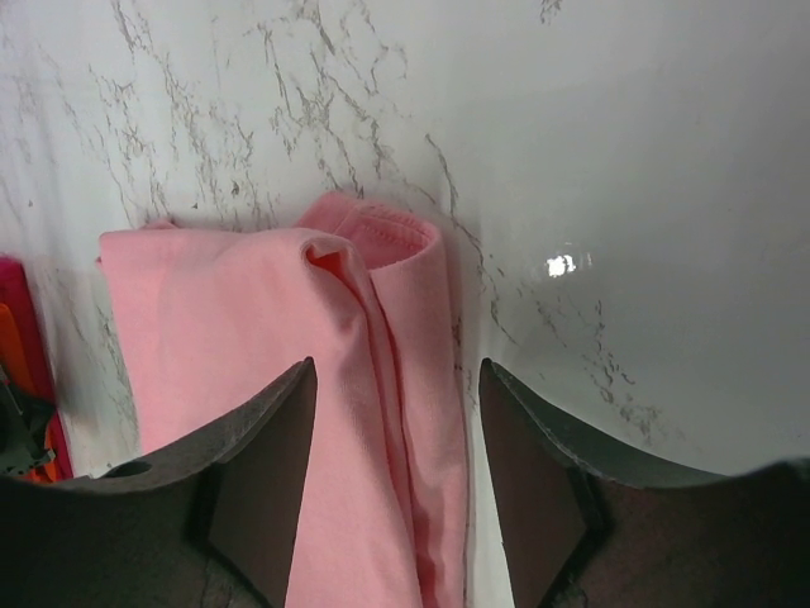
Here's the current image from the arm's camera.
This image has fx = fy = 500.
Q1. I need the distance between the fingertips and the pink cloth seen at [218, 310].
A1. 9.8 centimeters

